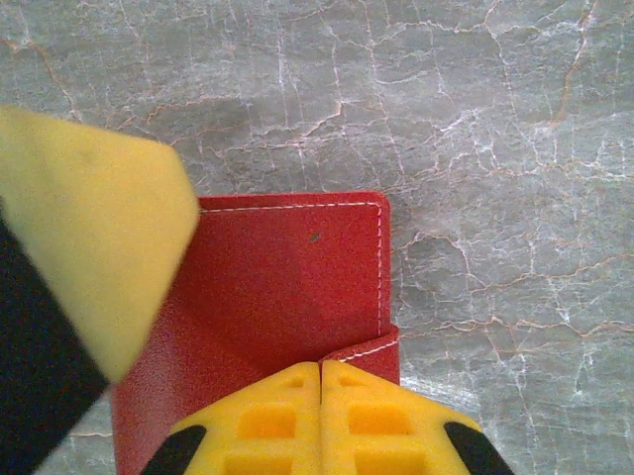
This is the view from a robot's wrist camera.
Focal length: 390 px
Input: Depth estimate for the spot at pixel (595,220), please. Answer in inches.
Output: 5.5 inches from the camera.
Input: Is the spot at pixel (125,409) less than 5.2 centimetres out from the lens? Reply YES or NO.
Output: NO
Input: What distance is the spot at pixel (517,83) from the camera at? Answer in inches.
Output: The spot at pixel (517,83) sits about 5.4 inches away.
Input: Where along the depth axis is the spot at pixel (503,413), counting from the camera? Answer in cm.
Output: About 15.6 centimetres.
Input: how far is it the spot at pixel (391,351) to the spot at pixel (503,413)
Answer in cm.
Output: Roughly 8.0 centimetres in a straight line.
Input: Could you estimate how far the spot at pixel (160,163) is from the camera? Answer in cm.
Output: Estimated at 6.8 centimetres.
